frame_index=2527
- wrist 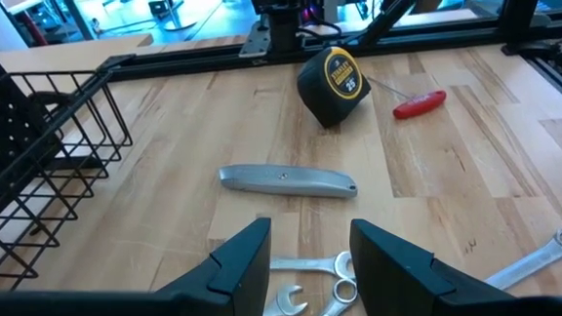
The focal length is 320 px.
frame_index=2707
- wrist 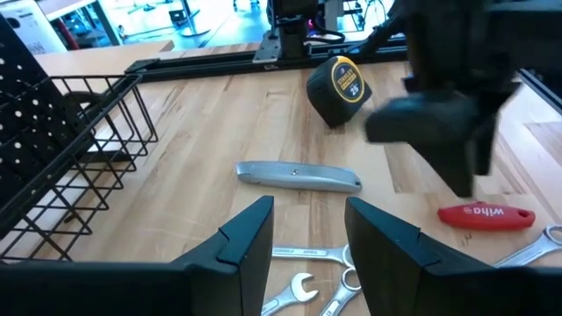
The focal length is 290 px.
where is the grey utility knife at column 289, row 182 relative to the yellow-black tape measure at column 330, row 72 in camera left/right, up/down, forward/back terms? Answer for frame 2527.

left 4.9 centimeters; down 12.7 centimeters; back 4.9 centimeters

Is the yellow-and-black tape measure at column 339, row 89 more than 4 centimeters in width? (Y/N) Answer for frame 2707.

Y

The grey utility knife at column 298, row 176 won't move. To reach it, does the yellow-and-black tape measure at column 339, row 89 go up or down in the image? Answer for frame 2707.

down

